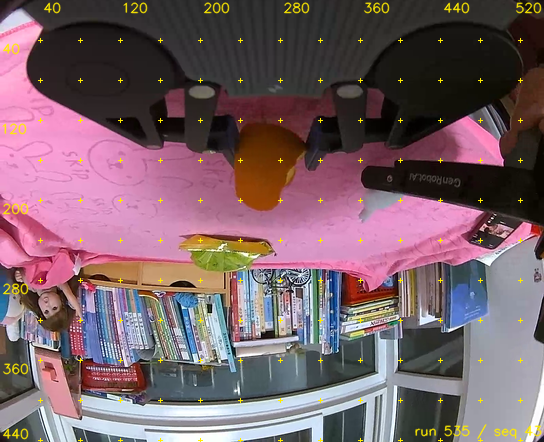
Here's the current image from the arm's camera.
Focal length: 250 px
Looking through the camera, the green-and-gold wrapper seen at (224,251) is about 402 mm away.
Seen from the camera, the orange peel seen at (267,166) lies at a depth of 117 mm.
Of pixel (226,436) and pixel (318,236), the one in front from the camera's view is pixel (318,236).
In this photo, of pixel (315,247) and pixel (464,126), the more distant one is pixel (315,247).
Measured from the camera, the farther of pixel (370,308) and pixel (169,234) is pixel (370,308).
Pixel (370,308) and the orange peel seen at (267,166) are 807 mm apart.
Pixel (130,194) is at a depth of 258 mm.
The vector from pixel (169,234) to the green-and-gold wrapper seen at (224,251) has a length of 104 mm.
